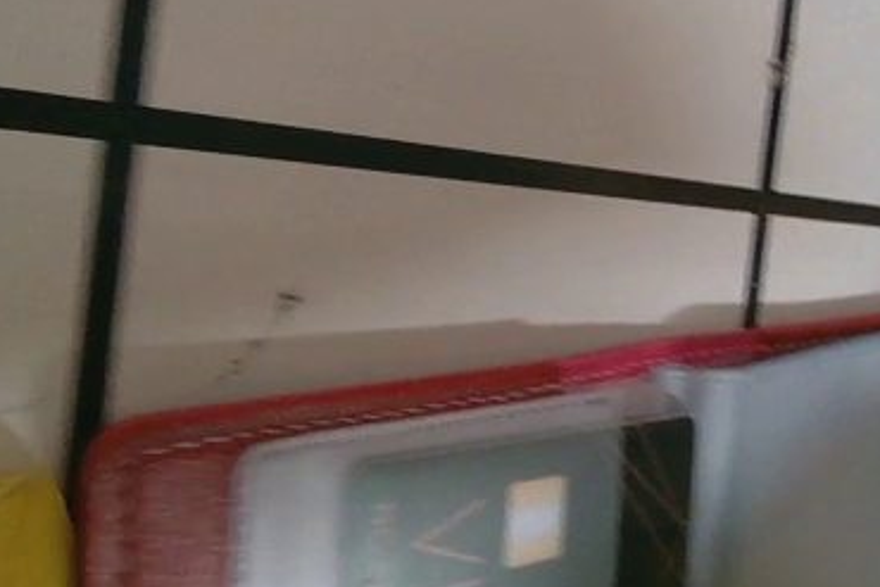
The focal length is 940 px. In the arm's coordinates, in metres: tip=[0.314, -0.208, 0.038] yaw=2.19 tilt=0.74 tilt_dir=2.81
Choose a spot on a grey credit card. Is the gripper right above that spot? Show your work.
Grey credit card: at (479, 554)
Spot straight below the gripper: (420, 461)
Offset right in the image ≈ 0.007 m
Offset up in the image ≈ -0.014 m
Image right, in the arm's axes = (cos(yaw), sin(yaw)) = (cos(2.19), sin(2.19)) = (-0.580, 0.814)
Image up, in the arm's axes = (-sin(yaw), cos(yaw)) = (-0.814, -0.580)
Move = offset right × image right + offset up × image up = 0.007 × (-0.580, 0.814) + (-0.014) × (-0.814, -0.580) = (0.007, 0.014) m
Goal = tip + move = (0.314, -0.208) + (0.007, 0.014) = (0.321, -0.194) m
Length of the move = √(0.007² + 0.014²) = 0.016 m
Lined up (within 0.02 m)? 0.016 < 0.02, so yes
